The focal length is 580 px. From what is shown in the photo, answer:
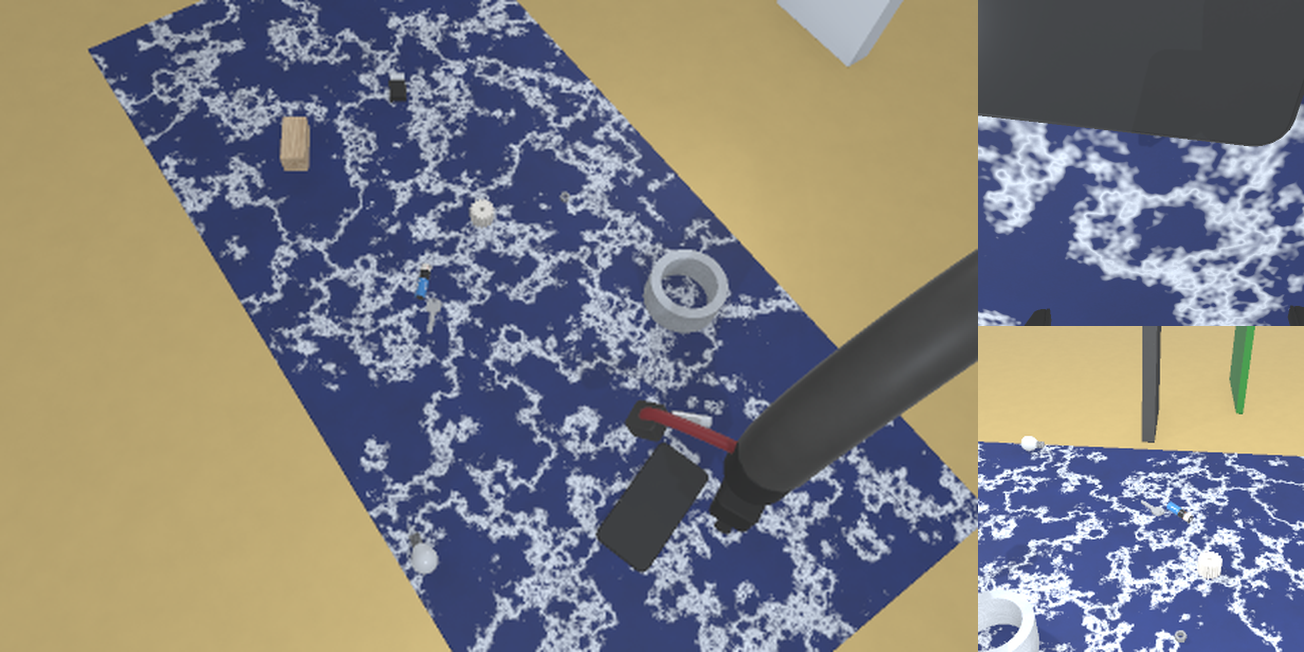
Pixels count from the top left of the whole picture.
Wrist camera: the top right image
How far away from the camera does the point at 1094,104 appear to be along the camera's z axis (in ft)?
0.515

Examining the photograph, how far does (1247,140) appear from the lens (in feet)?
0.534

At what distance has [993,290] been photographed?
0.217 m

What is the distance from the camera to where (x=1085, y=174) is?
0.182 m

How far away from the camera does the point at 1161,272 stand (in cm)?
20.8

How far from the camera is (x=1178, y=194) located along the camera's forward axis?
18.6cm

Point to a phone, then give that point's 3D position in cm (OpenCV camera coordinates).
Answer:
(1072, 21), at (-1.7, -3.5, 14.3)

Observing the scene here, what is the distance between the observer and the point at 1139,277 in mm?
210

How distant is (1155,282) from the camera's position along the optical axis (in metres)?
0.212
